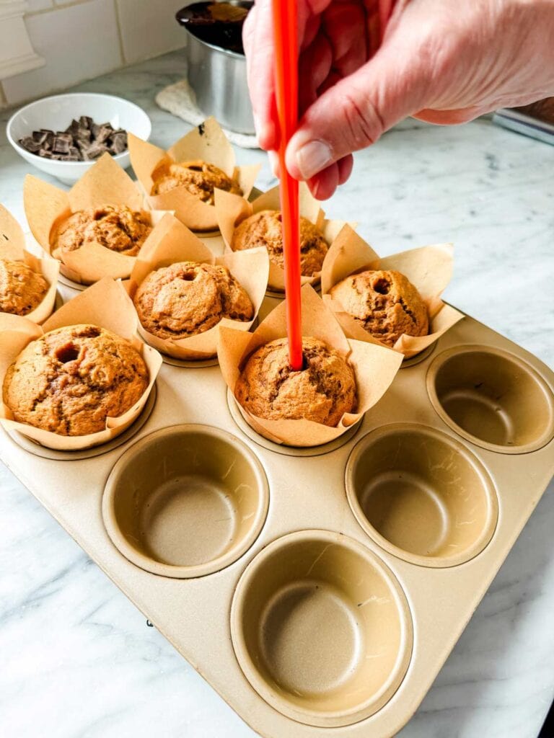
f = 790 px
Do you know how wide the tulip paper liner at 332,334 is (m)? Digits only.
0.083
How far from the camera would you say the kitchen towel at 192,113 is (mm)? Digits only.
589
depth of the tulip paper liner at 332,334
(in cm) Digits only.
38.8
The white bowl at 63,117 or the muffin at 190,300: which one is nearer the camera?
muffin
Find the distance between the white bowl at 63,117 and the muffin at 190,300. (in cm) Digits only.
23.7
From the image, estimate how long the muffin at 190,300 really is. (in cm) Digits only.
5.6
